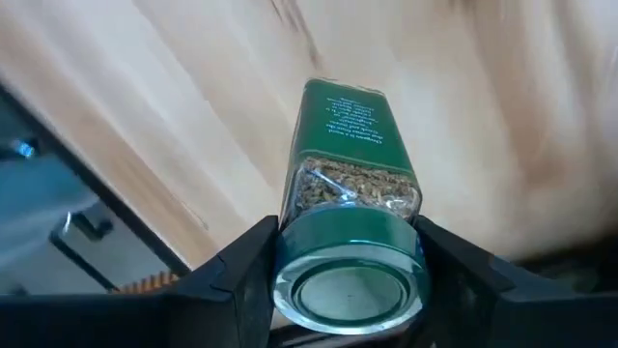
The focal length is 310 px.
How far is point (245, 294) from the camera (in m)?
0.065
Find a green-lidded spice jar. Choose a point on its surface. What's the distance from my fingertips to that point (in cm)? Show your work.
Where the fingertips would meet: pixel (345, 229), depth: about 10.9 cm
Green-lidded spice jar: pixel (351, 286), depth: about 8.2 cm
Forward = object depth - fingertip depth = 8.2 - 10.9 = -2.7 cm
Right of the fingertips: about -0.1 cm
Down from the fingertips: about 1.1 cm
Distance = sqrt(forward^2 + right^2 + down^2) = sqrt((-2.7)^2 + (-0.1)^2 + 1.1^2) = 2.9 cm
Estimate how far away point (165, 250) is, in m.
0.326
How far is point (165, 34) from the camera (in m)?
0.214
